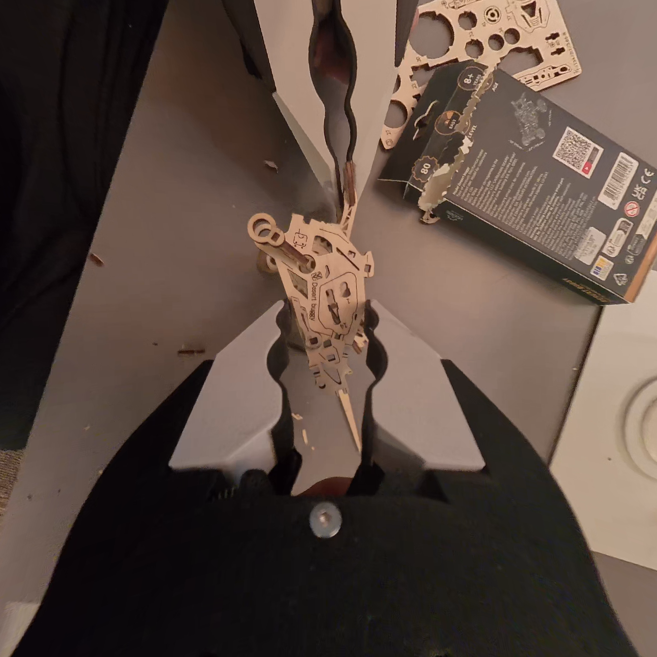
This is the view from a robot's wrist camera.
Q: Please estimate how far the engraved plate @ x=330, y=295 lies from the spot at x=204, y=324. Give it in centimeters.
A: about 12 centimetres
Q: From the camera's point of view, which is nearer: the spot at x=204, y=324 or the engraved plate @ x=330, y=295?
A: the engraved plate @ x=330, y=295
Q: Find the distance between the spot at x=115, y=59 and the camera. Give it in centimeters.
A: about 21 centimetres
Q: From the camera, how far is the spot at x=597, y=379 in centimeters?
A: about 22 centimetres
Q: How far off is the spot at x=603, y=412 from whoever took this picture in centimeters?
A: about 22 centimetres
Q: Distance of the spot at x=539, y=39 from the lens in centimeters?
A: about 21 centimetres
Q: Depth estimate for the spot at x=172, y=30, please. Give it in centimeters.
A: about 20 centimetres
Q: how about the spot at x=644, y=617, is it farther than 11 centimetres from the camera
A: yep
